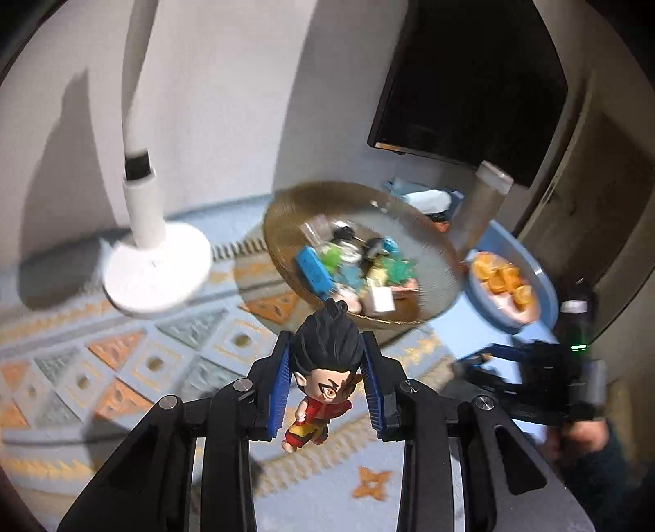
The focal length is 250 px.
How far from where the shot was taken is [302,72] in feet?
0.902

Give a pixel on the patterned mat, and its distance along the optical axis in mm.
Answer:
(135, 360), 194 mm

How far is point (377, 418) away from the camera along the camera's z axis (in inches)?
2.81

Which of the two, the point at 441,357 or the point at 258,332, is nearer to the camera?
the point at 258,332

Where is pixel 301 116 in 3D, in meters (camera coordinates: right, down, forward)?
(-0.036, -0.240, 0.332)

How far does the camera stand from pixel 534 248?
4.758 ft

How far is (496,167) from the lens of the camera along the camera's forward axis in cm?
33.2

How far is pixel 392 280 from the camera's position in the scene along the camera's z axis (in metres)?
0.321

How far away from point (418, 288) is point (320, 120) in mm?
303

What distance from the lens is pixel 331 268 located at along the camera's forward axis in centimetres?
32.6

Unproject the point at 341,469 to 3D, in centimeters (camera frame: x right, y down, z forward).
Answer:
(1.5, 17.7, 17.6)

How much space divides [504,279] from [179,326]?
523 millimetres

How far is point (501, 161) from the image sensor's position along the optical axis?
490 mm

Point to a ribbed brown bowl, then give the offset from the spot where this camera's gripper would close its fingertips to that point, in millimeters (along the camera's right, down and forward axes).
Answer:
(287, 209), offset (-52, -123, 209)

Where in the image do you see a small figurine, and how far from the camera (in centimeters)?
(326, 373), 9.4 centimeters

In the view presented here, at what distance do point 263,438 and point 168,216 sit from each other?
0.379 m

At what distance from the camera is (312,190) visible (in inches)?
14.53

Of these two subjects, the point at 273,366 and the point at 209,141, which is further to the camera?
the point at 209,141

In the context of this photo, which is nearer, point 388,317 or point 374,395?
point 374,395

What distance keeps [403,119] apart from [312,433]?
1.210ft
